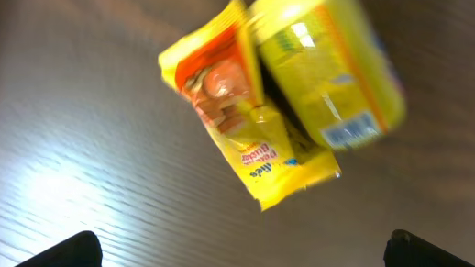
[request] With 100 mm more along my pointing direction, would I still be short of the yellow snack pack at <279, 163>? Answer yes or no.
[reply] no
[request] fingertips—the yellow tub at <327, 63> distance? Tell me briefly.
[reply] Something like 99 mm.
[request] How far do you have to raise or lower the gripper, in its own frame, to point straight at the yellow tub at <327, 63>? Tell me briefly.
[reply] Go 47 mm up.
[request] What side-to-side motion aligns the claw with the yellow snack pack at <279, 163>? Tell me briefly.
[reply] Estimate: 22 mm to the right.
